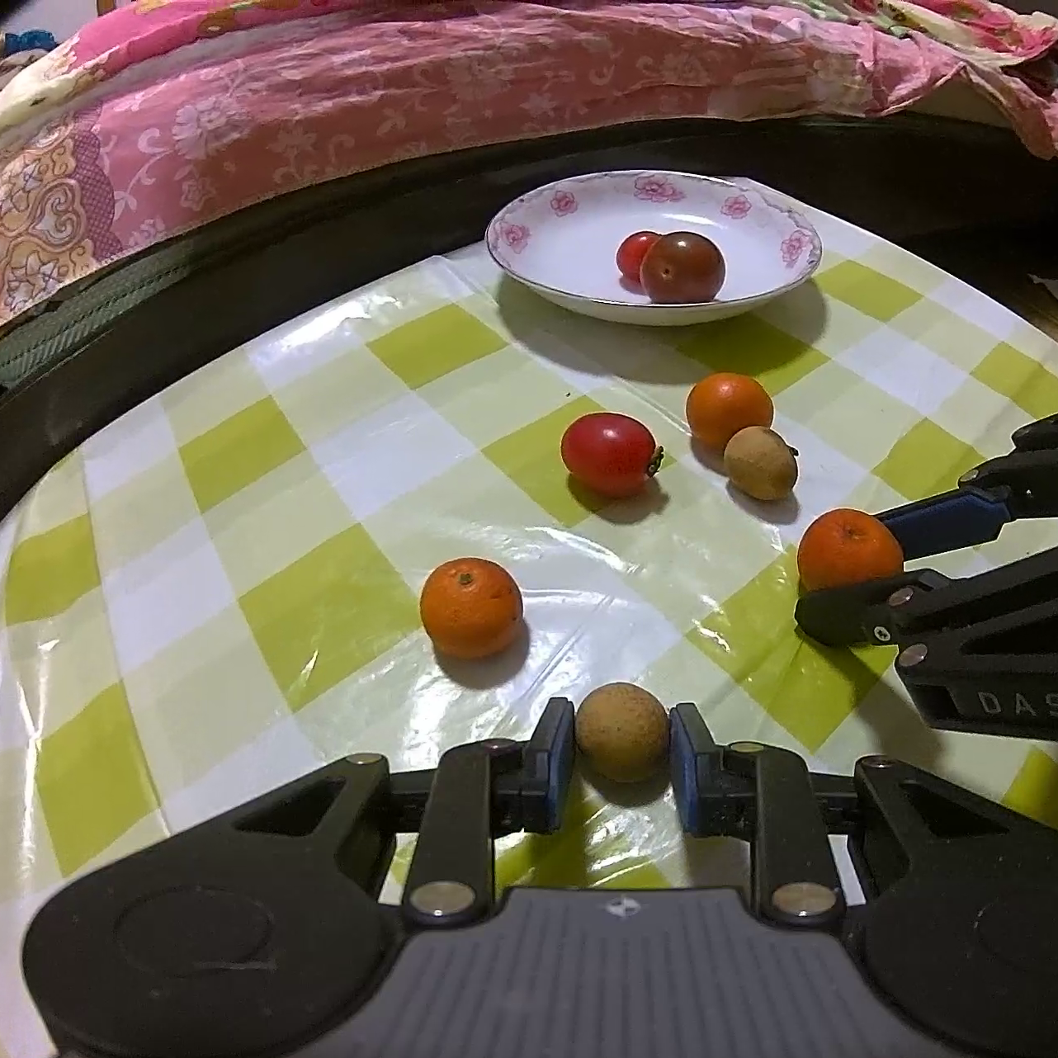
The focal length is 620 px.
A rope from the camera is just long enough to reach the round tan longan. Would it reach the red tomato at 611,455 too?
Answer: No
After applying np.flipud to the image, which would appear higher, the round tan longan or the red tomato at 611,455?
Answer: The round tan longan
